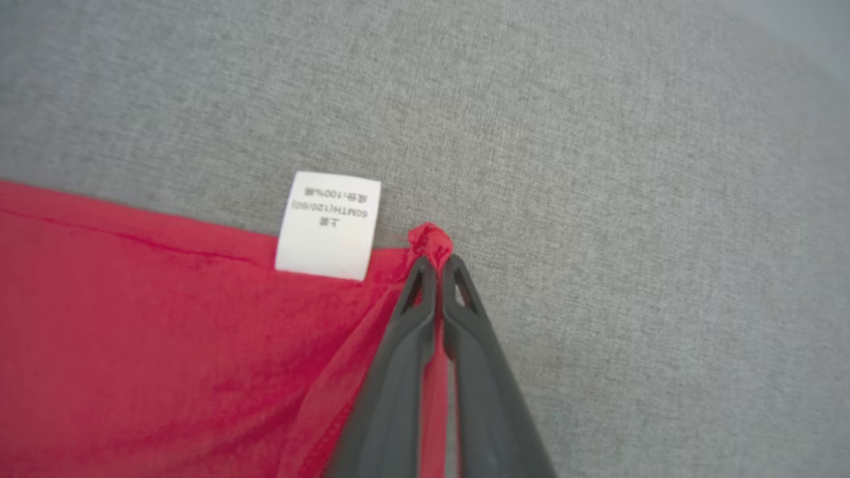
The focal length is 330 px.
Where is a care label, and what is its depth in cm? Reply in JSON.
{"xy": [326, 238], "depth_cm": 9.9}
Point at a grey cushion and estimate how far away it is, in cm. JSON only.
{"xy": [612, 135], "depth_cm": 13.6}
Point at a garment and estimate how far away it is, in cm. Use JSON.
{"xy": [187, 354], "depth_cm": 9.0}
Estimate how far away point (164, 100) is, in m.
0.101
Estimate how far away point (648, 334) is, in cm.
12.6
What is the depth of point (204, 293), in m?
0.093
